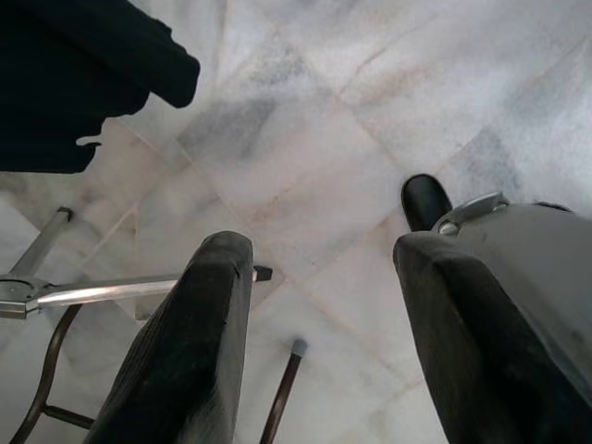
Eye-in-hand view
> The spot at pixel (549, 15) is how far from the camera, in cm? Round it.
54 cm
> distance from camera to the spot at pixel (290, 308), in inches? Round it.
27 in
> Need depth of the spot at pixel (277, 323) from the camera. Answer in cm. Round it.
69 cm
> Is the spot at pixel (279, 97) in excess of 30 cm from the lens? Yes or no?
yes
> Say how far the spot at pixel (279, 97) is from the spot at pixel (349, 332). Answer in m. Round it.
0.42 m
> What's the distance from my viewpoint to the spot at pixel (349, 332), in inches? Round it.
26 in
